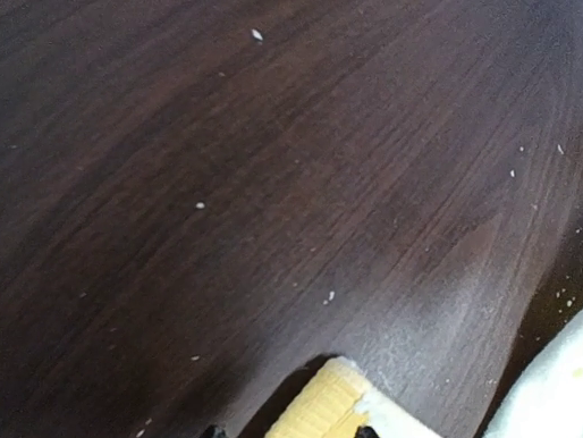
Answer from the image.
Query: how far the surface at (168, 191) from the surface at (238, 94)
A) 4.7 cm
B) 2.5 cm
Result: A
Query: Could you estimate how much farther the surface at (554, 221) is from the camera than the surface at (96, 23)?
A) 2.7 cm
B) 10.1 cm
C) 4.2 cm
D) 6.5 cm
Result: D
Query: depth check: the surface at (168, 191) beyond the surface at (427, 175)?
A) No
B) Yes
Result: A
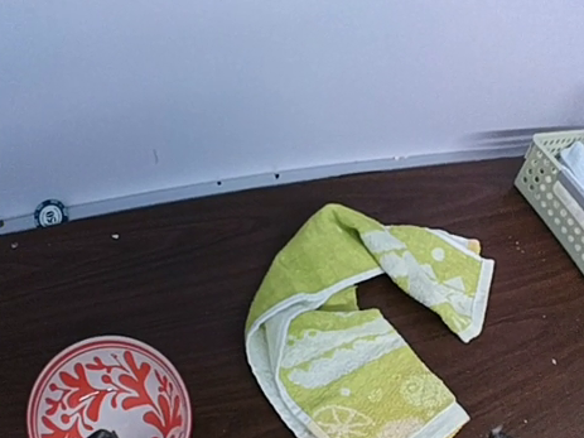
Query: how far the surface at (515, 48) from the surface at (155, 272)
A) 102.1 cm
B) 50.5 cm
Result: B
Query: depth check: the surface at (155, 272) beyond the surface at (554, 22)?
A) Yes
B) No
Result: B
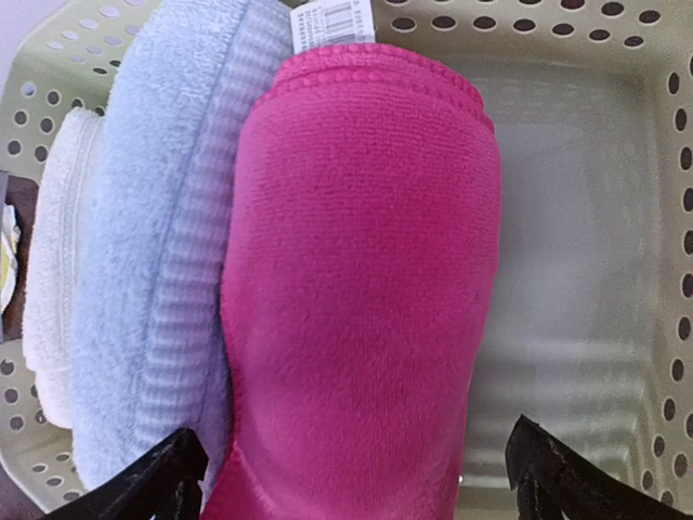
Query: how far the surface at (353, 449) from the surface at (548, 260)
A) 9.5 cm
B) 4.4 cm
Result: A
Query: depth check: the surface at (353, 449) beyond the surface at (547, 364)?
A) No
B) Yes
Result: A
